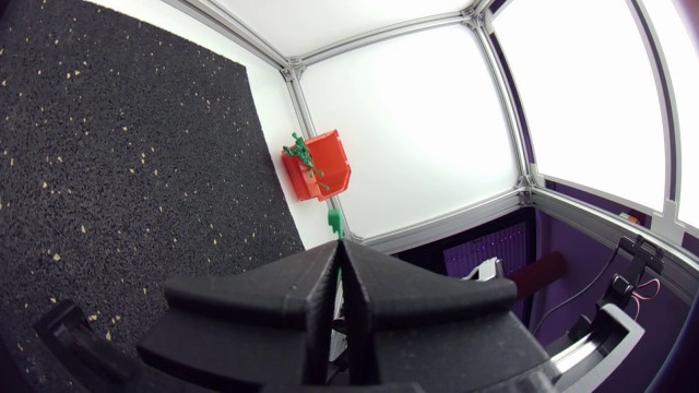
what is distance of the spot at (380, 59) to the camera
810 mm
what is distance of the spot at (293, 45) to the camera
718 mm
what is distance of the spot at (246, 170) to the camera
395 mm
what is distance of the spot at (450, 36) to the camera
755 mm
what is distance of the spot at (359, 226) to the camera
919 mm
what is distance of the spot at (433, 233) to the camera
843 mm
